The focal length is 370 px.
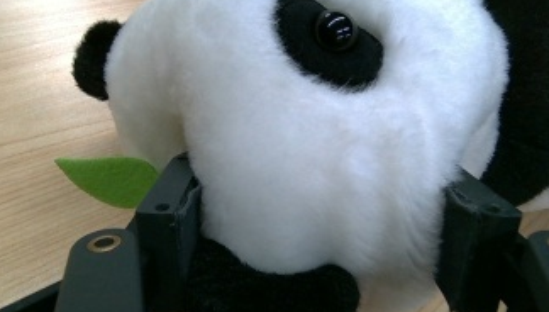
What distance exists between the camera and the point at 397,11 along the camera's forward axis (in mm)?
78

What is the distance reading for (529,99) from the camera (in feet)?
0.37

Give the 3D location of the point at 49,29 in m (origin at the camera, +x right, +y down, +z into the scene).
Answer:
(-0.125, -0.070, 0.205)

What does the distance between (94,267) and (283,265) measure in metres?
0.04

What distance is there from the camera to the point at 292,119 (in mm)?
71

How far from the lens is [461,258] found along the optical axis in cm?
6.7

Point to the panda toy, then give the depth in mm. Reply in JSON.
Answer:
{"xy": [319, 138], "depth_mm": 71}

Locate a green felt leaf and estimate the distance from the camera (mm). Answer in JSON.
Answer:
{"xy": [110, 178], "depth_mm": 113}

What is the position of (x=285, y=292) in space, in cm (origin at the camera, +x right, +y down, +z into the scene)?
(0.2, 2.7, 7.2)

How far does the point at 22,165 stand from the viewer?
150mm

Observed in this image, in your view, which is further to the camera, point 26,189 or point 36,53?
point 36,53

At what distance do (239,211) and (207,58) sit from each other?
0.102ft

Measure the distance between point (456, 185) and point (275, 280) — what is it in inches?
1.64

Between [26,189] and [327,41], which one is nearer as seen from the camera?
[327,41]

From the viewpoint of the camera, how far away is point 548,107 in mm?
113

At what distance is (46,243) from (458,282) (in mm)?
135

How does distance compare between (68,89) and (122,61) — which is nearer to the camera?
(122,61)

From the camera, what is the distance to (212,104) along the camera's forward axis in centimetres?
7.4

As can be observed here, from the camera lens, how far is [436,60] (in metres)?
0.08
